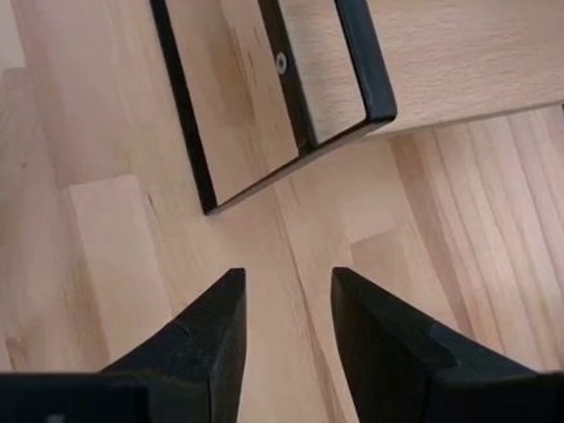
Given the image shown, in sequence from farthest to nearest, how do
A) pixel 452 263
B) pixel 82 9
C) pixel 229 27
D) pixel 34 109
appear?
pixel 452 263 → pixel 229 27 → pixel 82 9 → pixel 34 109

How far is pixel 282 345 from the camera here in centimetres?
28.5

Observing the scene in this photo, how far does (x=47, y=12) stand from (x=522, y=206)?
0.42 metres

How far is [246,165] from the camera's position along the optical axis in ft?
0.97

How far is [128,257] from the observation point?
0.25m

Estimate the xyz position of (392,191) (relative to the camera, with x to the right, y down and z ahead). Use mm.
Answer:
(89, -16, 346)

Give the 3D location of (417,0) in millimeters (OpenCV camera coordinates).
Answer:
(58, -90, 182)

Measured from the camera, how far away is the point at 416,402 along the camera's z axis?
0.212ft

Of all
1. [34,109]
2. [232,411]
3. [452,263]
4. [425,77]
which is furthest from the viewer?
[452,263]

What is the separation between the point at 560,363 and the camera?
1.295 feet

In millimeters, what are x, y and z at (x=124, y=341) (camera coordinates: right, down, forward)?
(-94, 77, 242)

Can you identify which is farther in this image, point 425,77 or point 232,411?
point 425,77

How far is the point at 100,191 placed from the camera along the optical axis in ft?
0.82

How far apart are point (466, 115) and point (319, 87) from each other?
2.85 inches

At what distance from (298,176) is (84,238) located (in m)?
0.15

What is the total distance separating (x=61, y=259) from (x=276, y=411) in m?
0.17

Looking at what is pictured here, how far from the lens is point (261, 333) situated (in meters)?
0.28

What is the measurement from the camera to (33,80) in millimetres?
244

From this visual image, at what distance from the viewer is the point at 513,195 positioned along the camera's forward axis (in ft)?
1.33

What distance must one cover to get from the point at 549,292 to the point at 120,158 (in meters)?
0.39

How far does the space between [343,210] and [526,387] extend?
0.923 ft

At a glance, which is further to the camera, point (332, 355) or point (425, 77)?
point (332, 355)

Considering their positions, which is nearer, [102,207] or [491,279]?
[102,207]
